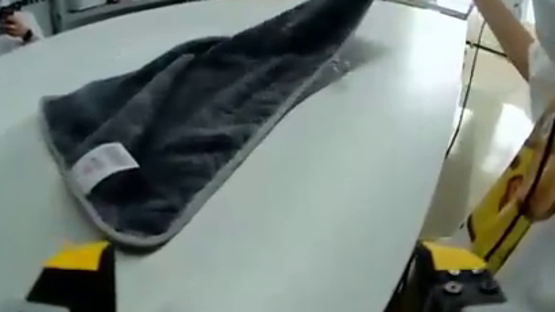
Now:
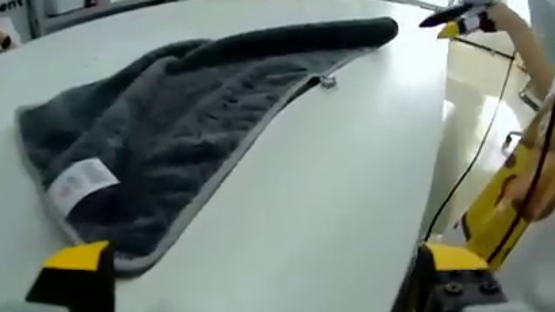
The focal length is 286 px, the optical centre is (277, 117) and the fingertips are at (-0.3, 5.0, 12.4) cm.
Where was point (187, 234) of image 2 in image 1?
[198, 218]
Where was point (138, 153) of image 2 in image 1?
[157, 141]
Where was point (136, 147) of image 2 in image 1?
[155, 135]
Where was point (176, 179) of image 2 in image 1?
[191, 166]
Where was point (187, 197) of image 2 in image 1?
[201, 183]
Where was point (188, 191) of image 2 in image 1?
[202, 178]
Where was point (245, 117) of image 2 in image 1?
[260, 111]
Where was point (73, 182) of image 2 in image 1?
[96, 163]
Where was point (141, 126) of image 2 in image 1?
[161, 116]
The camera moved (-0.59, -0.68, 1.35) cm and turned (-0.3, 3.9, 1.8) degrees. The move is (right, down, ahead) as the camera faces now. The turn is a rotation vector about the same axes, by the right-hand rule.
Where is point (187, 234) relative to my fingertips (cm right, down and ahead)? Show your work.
Same point in image 1: (198, 218)
Lens distortion: too large to triangulate
Estimated depth ≈ 17.5 cm
Right of the camera ≈ -6.1 cm
Down from the camera ≈ 7.9 cm
From the fingertips = (right, down, depth) − fingertips = (-6.1, 7.9, 17.5) − (-0.3, 5.0, 12.4) = (-5.8, 2.9, 5.1) cm
Between the fingers? no
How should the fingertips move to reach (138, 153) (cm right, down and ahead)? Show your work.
Same point in image 1: (157, 141)
Lens distortion: too large to triangulate
Estimated depth ≈ 22.6 cm
Right of the camera ≈ -12.1 cm
Down from the camera ≈ 3.2 cm
From the fingertips = (right, down, depth) − fingertips = (-12.1, 3.2, 22.6) − (-0.3, 5.0, 12.4) = (-11.8, -1.8, 10.2) cm
Between the fingers? no
